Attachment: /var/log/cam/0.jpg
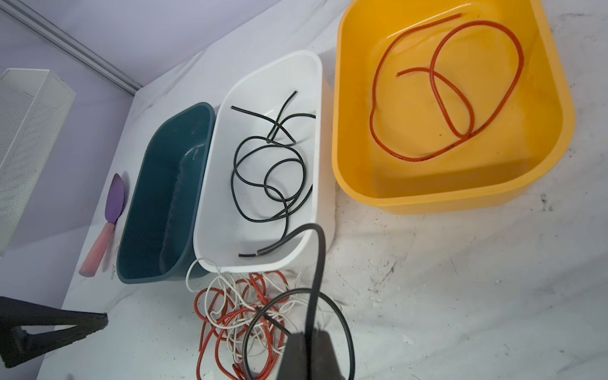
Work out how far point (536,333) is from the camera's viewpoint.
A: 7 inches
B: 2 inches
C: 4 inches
A
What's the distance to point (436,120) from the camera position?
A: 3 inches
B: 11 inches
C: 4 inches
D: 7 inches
B
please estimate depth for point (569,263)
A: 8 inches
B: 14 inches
A
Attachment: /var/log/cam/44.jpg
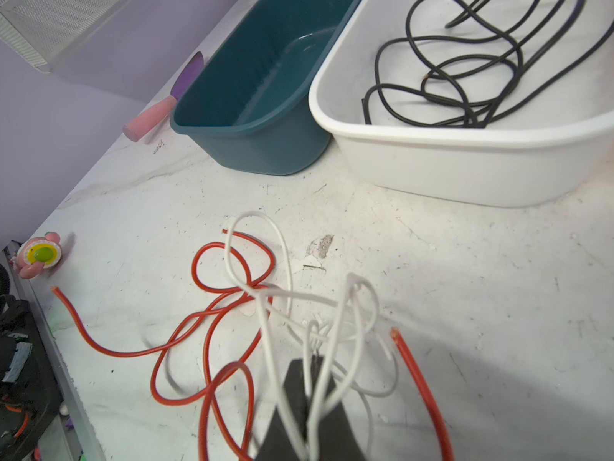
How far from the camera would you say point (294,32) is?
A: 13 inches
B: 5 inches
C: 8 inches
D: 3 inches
A
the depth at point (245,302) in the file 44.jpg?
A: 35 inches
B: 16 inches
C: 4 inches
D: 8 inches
D
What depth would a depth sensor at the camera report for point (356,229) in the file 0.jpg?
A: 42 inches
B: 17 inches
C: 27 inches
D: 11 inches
D
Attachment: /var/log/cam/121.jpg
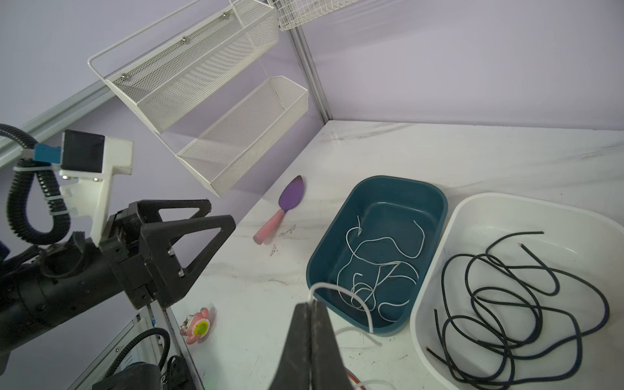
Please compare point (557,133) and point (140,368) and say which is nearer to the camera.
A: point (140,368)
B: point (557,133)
A
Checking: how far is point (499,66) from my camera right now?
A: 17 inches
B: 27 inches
A
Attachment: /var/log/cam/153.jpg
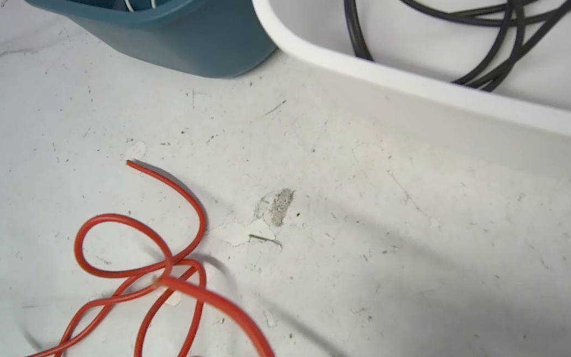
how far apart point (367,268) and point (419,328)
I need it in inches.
1 inch.
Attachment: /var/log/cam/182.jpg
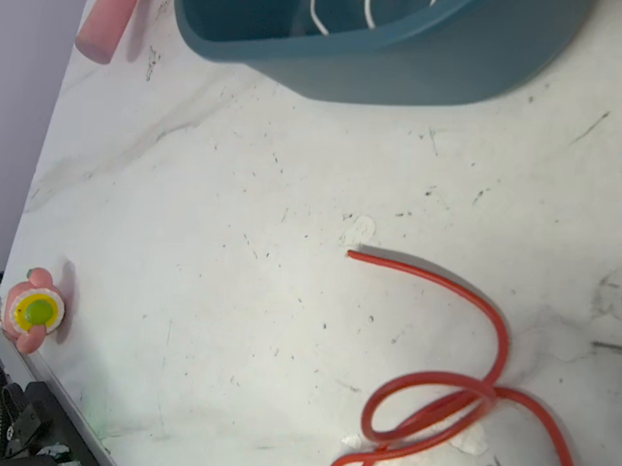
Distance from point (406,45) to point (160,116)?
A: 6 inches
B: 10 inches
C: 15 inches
B
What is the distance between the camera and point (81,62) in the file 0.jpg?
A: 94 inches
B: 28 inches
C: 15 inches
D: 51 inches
B
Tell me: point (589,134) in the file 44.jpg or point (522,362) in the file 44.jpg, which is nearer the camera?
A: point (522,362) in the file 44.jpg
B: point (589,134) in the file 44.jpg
B
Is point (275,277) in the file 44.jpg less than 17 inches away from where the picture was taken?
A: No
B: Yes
B
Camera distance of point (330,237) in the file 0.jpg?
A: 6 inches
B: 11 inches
B
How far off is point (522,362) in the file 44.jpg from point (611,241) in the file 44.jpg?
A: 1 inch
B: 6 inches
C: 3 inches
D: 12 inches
C
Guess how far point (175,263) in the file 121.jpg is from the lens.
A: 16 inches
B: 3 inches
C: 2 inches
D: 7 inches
D
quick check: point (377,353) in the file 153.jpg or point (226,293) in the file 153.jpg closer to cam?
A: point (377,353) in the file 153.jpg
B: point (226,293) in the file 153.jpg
A
